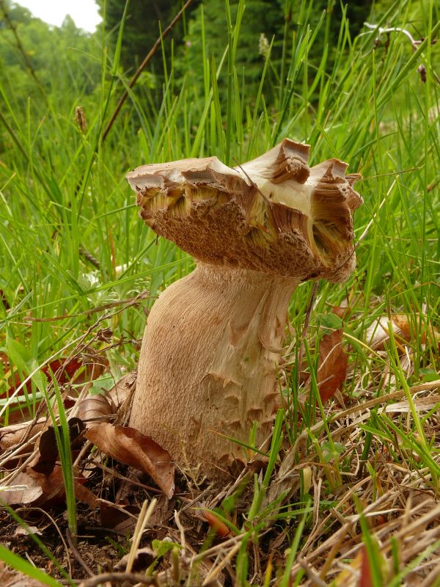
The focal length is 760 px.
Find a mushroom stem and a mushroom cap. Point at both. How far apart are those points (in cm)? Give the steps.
Mushroom stem: pixel (212, 364), depth ≈ 33.7 cm
Mushroom cap: pixel (254, 211), depth ≈ 30.7 cm
Gap across the image ≈ 6.7 cm
Depth gap = 33.7 - 30.7 = 3.0 cm
Total distance = sqrt(gap across the image^2 + depth gap^2) = sqrt(6.7^2 + 3.0^2) = 7.3 cm
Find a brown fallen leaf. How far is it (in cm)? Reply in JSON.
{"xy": [136, 453], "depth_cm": 33.7}
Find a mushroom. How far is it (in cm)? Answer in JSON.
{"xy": [232, 291], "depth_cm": 34.2}
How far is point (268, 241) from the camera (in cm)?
31.2
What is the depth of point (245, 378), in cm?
33.8
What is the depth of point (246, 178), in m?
0.305
